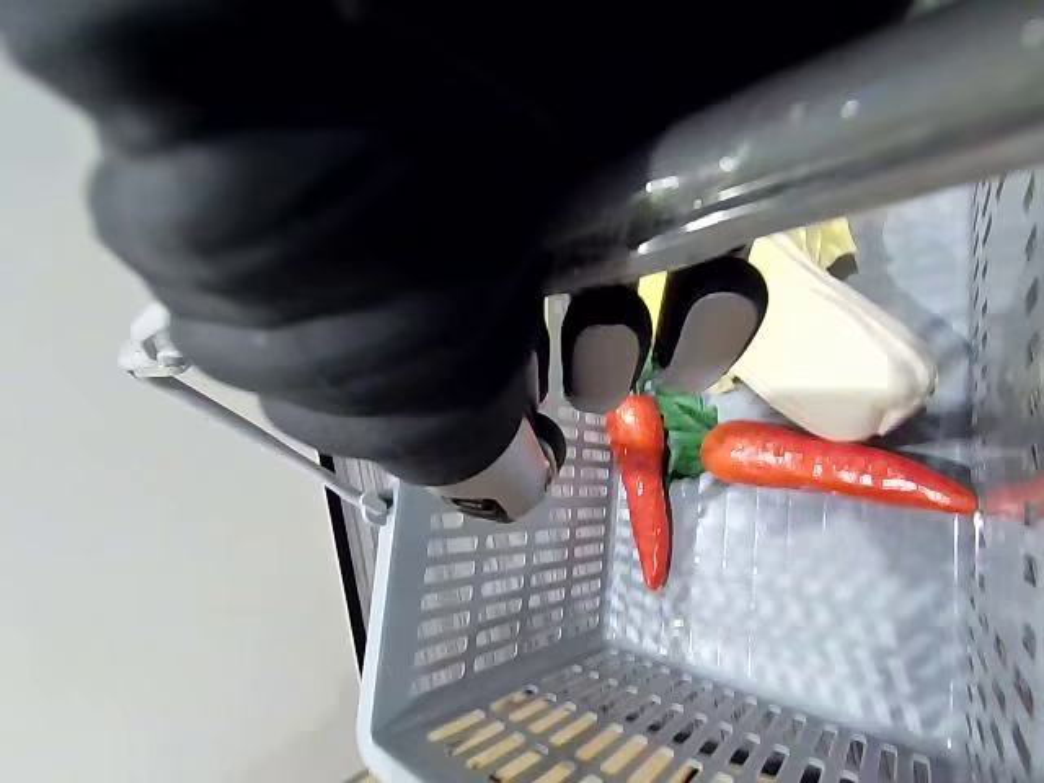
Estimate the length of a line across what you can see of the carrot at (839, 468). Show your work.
True span: about 2.3 cm
Opposite edges: (836, 493), (843, 444)
Span in the image = sqrt((843 - 836)^2 + (493 - 444)^2) = 49 px
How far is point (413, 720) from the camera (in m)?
0.249
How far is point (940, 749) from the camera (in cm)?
21.7
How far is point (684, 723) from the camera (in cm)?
25.2
